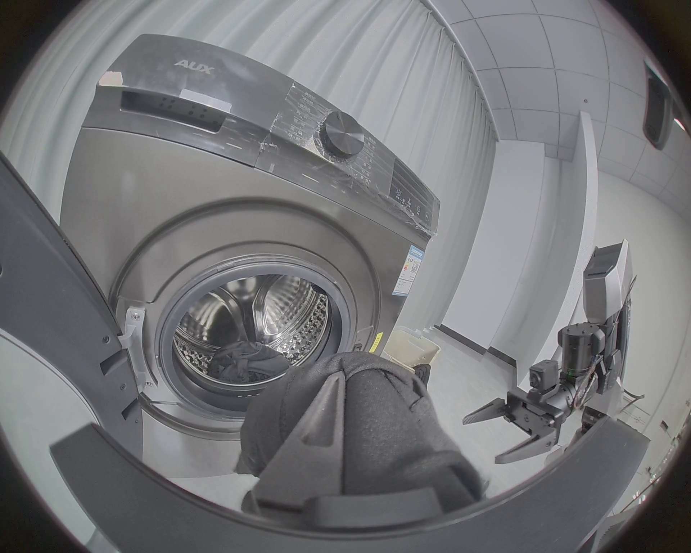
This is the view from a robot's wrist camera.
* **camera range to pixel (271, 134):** 6.1 inches
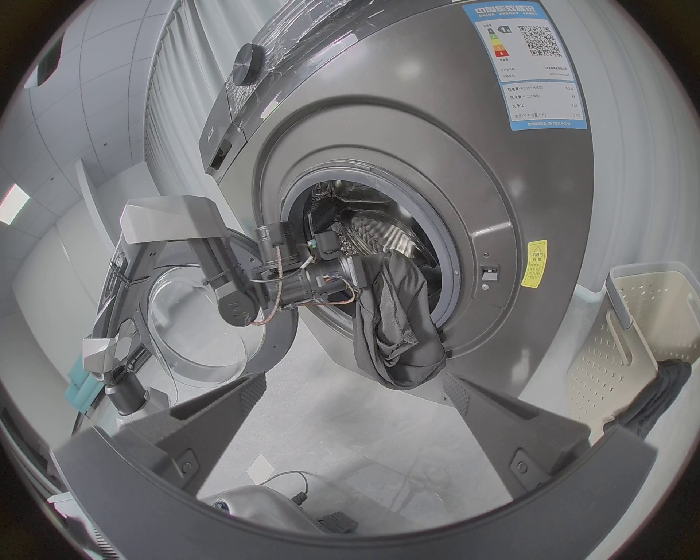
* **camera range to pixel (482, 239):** 6.6 inches
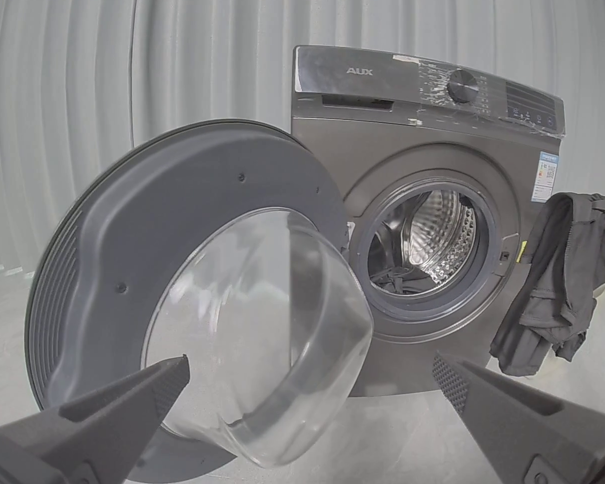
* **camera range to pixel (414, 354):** 24.0 inches
